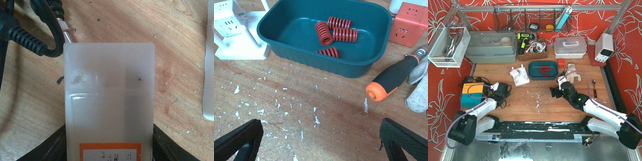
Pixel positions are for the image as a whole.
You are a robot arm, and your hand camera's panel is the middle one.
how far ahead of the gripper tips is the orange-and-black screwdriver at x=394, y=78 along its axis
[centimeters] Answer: approximately 12.1 centimeters
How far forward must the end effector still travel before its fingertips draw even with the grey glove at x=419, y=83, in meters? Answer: approximately 0.122 meters
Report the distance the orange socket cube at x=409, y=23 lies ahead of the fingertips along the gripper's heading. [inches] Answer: approximately 7.8 inches
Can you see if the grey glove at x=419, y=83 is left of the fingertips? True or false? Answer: false
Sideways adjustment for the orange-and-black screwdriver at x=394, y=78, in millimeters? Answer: right by 120 millimeters
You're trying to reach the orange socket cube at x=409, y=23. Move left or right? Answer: right
